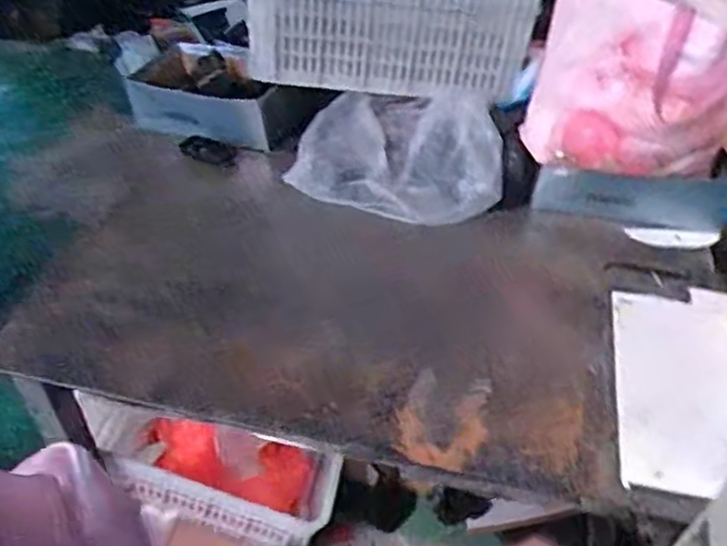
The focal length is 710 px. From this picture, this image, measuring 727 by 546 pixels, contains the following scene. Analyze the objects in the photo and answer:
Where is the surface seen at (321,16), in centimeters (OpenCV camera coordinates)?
(-7.0, -41.9, 116.8)

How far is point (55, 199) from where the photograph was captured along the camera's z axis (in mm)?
2247

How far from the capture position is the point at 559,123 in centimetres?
108.8

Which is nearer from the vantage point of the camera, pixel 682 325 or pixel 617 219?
pixel 682 325

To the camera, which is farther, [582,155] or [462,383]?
[582,155]

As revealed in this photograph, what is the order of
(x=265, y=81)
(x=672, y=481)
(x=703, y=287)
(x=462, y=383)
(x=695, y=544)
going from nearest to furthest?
(x=695, y=544) < (x=672, y=481) < (x=462, y=383) < (x=703, y=287) < (x=265, y=81)

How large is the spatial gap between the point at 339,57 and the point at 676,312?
0.677 m

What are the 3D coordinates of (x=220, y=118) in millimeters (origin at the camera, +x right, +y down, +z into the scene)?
(-263, -284, 1317)

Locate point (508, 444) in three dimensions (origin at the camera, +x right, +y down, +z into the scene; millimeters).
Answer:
(176, 207, 864)

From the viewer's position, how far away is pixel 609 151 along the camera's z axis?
41.57 inches

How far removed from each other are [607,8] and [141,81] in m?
0.860

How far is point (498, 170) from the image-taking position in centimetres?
116.7

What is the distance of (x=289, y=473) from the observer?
1344 millimetres

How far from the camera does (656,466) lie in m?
0.826

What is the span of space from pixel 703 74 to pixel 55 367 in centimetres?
94.1

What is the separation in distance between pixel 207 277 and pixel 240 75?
427 mm

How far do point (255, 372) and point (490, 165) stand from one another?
519mm

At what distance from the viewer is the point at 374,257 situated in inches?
45.00

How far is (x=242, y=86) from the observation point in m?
1.359

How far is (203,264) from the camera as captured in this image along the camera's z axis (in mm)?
1250

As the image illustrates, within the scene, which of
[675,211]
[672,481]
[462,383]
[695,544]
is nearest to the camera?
[695,544]

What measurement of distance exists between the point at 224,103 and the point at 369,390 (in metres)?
0.639
